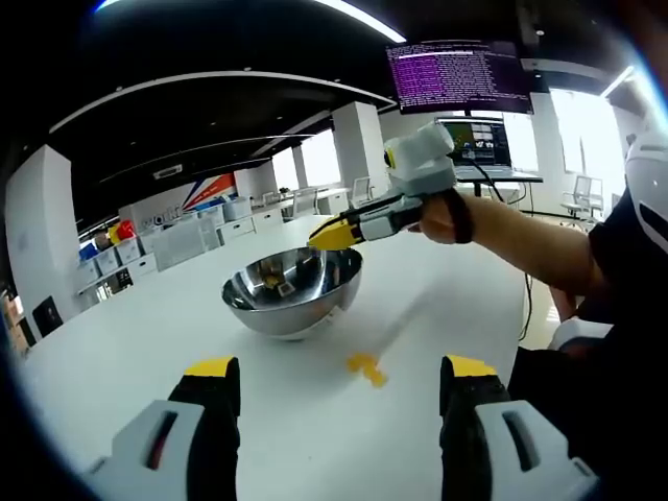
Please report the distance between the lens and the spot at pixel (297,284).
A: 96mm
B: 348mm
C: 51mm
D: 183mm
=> B
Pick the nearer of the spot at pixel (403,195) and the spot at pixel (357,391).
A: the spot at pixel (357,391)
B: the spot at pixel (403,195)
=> A
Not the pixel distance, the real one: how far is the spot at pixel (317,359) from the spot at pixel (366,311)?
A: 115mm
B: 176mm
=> A
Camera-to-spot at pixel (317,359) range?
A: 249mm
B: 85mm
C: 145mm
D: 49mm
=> A
